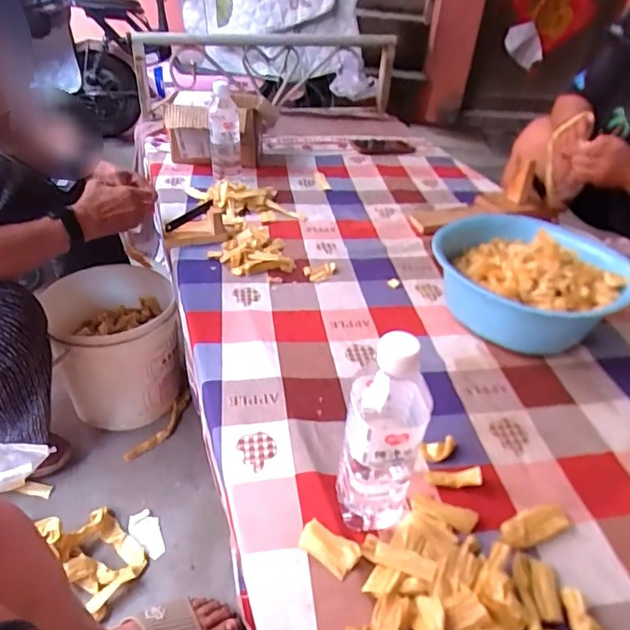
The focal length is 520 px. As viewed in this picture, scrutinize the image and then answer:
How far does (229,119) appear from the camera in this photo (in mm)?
1050

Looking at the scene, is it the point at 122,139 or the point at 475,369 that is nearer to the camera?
the point at 475,369

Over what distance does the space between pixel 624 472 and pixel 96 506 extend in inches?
31.74

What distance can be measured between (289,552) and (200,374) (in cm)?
26.6

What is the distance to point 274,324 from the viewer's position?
742mm

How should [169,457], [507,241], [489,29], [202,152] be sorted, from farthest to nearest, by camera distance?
[489,29] → [202,152] → [169,457] → [507,241]

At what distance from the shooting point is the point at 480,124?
2.27m

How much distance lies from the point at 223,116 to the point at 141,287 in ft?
1.28

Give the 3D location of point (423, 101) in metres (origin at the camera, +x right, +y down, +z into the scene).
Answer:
(0.470, -0.924, 2.293)

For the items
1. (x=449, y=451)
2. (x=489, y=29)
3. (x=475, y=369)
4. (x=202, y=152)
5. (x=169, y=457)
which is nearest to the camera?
(x=449, y=451)

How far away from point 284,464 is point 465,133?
6.798ft

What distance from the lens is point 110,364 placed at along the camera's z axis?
37.31 inches

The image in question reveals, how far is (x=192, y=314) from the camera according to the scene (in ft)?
2.52

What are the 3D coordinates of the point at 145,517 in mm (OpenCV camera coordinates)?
(-292, 349, 879)

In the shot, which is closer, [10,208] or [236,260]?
[236,260]

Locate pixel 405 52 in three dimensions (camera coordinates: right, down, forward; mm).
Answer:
(361, -1051, 2123)

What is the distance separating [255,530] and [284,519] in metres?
0.03

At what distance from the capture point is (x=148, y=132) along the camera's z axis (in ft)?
4.46

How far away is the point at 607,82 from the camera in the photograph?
3.811 feet

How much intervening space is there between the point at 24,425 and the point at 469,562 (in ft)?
2.49

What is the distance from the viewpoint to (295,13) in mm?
1680

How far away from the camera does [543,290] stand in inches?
26.90
